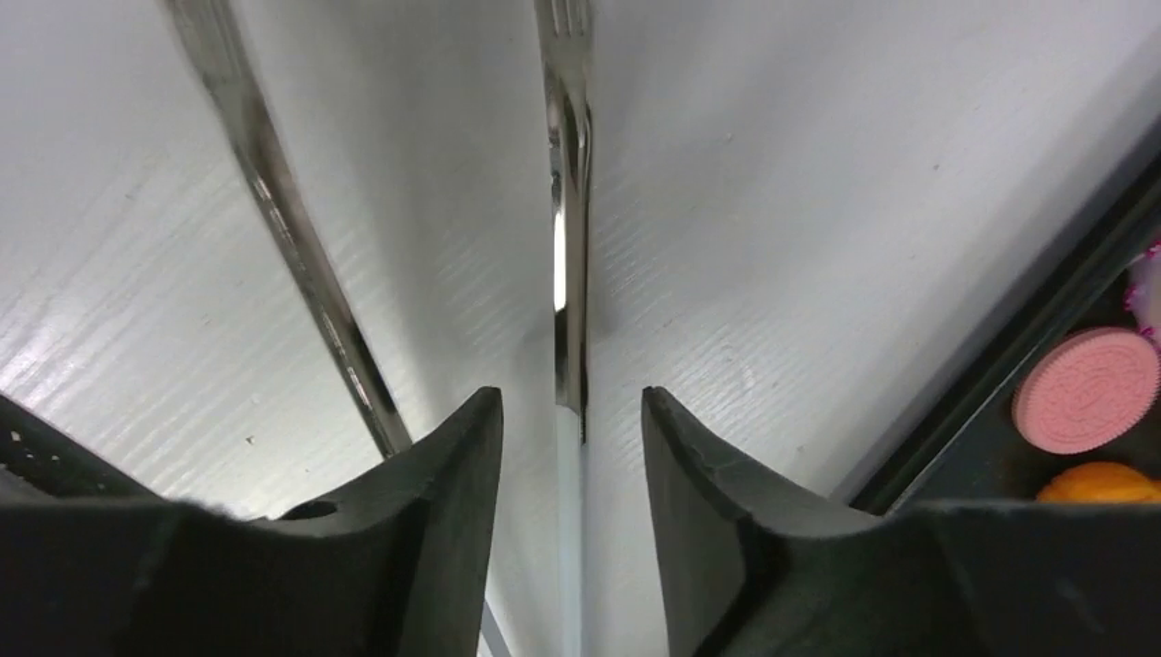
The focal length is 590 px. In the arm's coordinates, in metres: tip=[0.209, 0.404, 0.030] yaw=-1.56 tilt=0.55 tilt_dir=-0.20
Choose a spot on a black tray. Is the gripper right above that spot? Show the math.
Black tray: at (965, 459)
Where the gripper would land: (562, 364)
Offset right in the picture: about 0.137 m
Offset up in the picture: about -0.042 m
Picture right, in the arm's axes = (cos(yaw), sin(yaw)) = (cos(-1.56), sin(-1.56)) = (0.011, -1.000)
Picture up, in the arm's axes = (-sin(yaw), cos(yaw)) = (1.000, 0.011)
Move = offset right * picture right + offset up * picture up = 0.137 * (0.011, -1.000) + (-0.042) * (1.000, 0.011) = (-0.040, -0.137) m
New position = tip + move = (0.209, 0.404) + (-0.040, -0.137) = (0.169, 0.267) m
Distance to move = sqrt((-0.040)^2 + (-0.137)^2) = 0.143 m
Lined up (within 0.02 m)? 0.143 >= 0.02, so no
